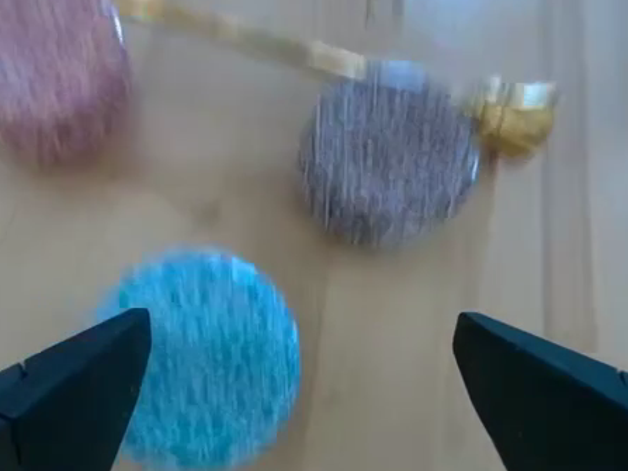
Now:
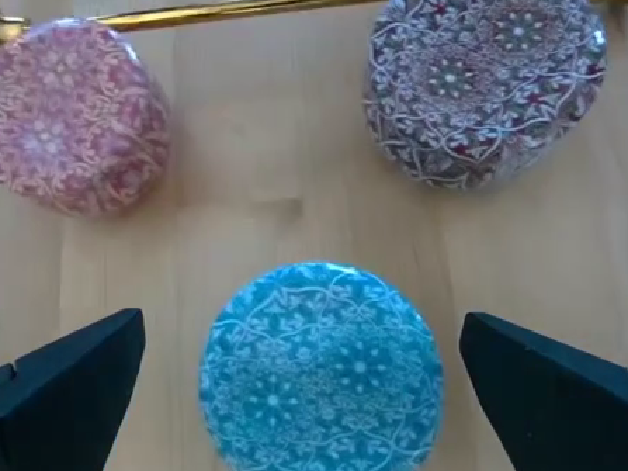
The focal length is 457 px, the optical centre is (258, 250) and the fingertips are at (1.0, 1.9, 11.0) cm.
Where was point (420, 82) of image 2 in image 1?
[348, 149]
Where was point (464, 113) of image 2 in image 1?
[372, 183]
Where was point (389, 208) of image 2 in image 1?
[293, 240]
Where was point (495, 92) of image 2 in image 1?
[398, 178]
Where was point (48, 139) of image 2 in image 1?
[12, 69]
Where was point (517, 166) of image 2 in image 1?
[398, 240]
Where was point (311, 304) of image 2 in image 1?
[211, 291]
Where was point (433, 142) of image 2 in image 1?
[344, 198]
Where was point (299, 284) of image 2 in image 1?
[208, 273]
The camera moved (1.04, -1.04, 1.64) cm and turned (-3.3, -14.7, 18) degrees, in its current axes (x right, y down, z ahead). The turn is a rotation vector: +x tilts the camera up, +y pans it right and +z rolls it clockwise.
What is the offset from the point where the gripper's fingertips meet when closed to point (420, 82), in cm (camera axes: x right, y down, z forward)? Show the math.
Same point in image 1: (348, 149)
Lens distortion: small, but the parallax is too slight for a reliable depth
Estimated depth ≈ 12.5 cm
Right of the camera = (x - centre x) * depth / focal length = (420 - 258) * 12.5 / 457 = 4.4 cm
Down from the camera = (y - centre y) * depth / focal length = (82 - 250) * 12.5 / 457 = -4.6 cm
From the fingertips = (right, down, depth) - fingertips = (4.4, -4.6, 12.5) - (1.0, 1.9, 11.0) = (3.4, -6.5, 1.5) cm
Would closing now pinch that exact spot? no
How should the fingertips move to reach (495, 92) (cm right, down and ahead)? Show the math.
Same point in image 1: (398, 178)
Lens distortion: small
Corrected for the turn = (398, 178) rotated by (3.3, 14.7, -18) degrees = (502, 76)
Disparity in y = 76 - 92 = -16 px
Pixels from centre = 76 - 250 = -174 px
Depth = (focal length * move down - pixels from centre * move ahead) / disparity = (457 * (-1.04) - (-174) * 1.64) / (-16) = (-475.28 - (-285.36)) / (-16) = -189.92 / (-16) = 11.9 cm
Right of the camera = (x - centre x) * depth / focal length = (495 - 258) * 11.9 / 457 = 6.2 cm
Down from the camera = (y - centre y) * depth / focal length = (92 - 250) * 11.9 / 457 = -4.1 cm
From the fingertips = (right, down, depth) - fingertips = (6.2, -4.1, 11.9) - (1.0, 1.9, 11.0) = (5.2, -6.0, 0.9) cm
Would closing now pinch that exact spot? no
